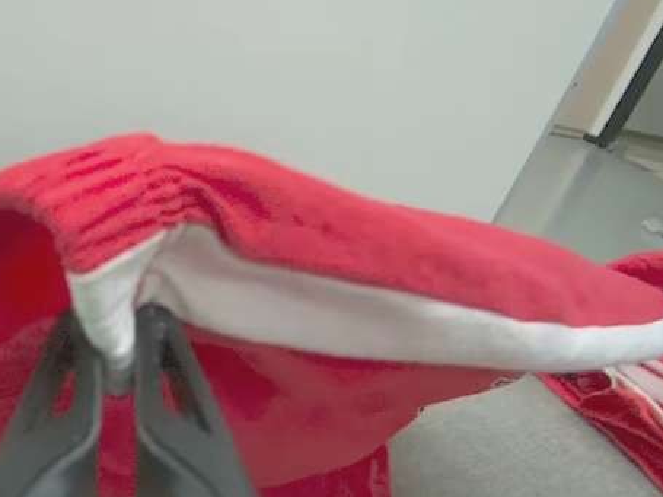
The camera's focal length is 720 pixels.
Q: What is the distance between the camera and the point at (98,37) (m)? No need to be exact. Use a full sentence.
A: The distance from the camera to the point at (98,37) is 0.71 m.
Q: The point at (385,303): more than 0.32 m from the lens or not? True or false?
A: false
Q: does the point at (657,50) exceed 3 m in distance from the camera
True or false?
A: true
